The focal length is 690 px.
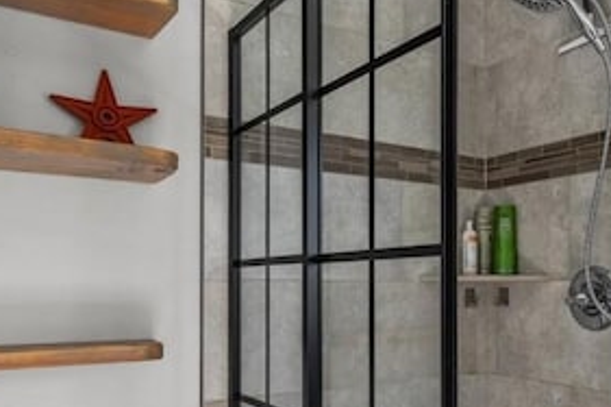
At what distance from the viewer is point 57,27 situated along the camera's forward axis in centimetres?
164

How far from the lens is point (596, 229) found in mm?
1732

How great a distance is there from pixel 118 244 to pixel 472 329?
1.10m

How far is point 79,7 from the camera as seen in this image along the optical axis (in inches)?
61.7

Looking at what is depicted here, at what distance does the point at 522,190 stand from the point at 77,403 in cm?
133

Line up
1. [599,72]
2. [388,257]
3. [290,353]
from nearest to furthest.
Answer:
[388,257], [290,353], [599,72]

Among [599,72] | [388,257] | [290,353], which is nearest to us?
[388,257]

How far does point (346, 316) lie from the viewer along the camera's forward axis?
4.34ft

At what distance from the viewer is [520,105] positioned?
2.04 m

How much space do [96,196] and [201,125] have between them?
0.31 meters

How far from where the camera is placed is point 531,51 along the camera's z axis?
6.61ft

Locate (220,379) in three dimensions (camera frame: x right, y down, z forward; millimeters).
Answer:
(-204, 438, 1698)

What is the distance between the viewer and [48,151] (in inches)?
54.4

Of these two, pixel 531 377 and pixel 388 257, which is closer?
pixel 388 257

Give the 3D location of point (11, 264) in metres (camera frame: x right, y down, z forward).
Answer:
(-0.61, 0.14, 1.53)

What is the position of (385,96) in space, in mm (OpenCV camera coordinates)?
(150, -188, 1255)

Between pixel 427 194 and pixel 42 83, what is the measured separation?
3.08 feet

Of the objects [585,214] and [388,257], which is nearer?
[388,257]

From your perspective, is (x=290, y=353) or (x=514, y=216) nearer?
(x=290, y=353)

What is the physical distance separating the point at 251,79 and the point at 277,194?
0.31 m

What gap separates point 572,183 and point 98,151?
1205 mm

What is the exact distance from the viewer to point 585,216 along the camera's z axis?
179 centimetres

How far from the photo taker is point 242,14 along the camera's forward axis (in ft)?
5.99
